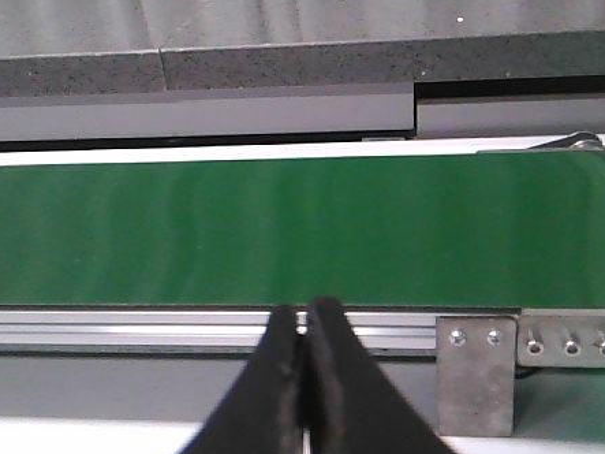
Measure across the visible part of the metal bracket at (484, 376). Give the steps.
Actual span: about 3.3 cm
Edges: (437, 376), (514, 376)
Apparent span = 514 - 437 = 77 px
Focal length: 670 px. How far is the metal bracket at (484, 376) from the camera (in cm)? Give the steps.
Distance from the camera = focal length * actual span / apparent span = 670 * 3.3 / 77 = 28.7 cm
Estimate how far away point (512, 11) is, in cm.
61.1
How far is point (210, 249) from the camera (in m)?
0.35
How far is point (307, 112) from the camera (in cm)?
61.3
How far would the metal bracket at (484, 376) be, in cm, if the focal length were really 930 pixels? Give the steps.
Distance from the camera = focal length * actual span / apparent span = 930 * 3.3 / 77 = 39.9 cm
